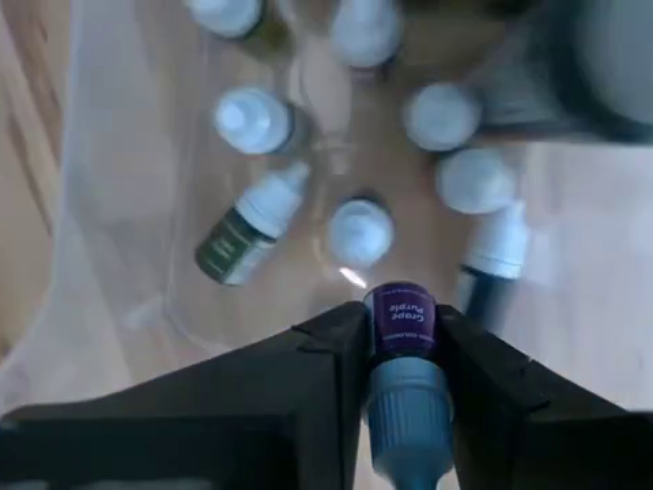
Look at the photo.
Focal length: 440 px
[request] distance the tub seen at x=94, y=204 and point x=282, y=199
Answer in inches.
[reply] 2.7 in
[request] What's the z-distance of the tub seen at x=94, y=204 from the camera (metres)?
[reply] 0.159 m
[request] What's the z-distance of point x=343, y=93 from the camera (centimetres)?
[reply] 14.3 cm
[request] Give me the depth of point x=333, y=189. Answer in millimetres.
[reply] 151 mm
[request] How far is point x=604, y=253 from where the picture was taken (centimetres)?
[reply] 14.8 cm
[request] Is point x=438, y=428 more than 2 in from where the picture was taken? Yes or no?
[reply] yes
